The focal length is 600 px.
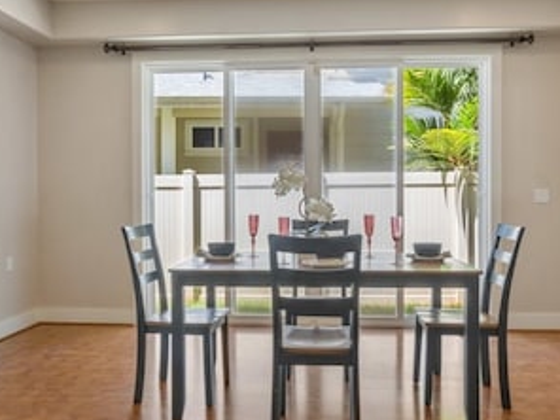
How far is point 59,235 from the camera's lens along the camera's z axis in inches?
209

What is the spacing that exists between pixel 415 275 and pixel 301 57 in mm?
2777

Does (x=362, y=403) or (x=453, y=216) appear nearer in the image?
(x=362, y=403)

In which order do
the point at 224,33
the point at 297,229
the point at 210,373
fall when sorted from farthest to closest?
the point at 224,33
the point at 297,229
the point at 210,373

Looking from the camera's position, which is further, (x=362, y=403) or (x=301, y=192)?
(x=301, y=192)

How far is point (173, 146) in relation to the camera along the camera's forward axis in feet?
17.6

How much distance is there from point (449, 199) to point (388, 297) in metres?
1.01

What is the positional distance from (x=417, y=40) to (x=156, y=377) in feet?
10.9

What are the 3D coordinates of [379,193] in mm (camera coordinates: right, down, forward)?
(860, -140, 5145)

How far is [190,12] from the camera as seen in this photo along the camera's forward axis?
483cm

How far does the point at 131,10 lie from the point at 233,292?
8.26 feet

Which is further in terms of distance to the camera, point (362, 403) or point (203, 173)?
point (203, 173)

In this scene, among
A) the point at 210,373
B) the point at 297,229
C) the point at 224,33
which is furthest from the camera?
the point at 224,33

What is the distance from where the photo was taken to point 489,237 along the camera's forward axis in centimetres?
498

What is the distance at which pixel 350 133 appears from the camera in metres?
5.15

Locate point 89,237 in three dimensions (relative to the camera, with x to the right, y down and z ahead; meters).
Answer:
(-1.66, 0.24, 5.27)

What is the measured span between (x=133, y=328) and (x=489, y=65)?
3708 mm

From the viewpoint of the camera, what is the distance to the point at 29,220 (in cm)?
515

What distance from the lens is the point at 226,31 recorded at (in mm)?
4798

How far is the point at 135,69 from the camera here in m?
5.19

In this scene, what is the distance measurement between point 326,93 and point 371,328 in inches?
79.8

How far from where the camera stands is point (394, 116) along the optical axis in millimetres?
5109

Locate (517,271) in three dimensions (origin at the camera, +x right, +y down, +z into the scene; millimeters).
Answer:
(1981, 511, 4961)
